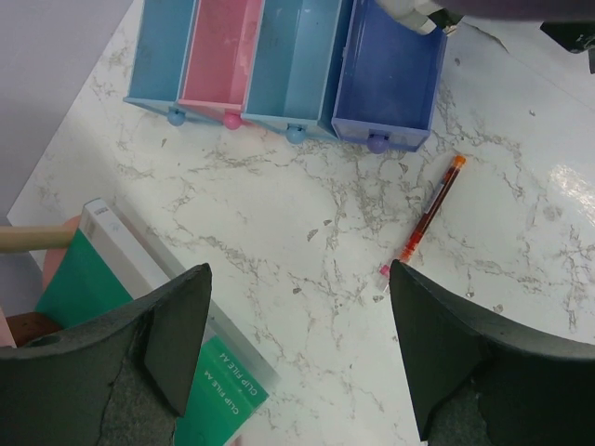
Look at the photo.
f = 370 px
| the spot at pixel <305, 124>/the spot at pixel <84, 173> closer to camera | the spot at pixel <305, 124> |
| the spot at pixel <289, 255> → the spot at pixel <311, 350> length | 101 mm |
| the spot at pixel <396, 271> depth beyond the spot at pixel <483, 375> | 67 mm |
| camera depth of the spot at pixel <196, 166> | 436 mm |
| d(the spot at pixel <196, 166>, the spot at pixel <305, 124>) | 195 mm |
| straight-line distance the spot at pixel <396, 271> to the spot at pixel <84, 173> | 513 mm |
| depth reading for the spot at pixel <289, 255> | 390 mm |
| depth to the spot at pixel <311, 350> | 380 mm |
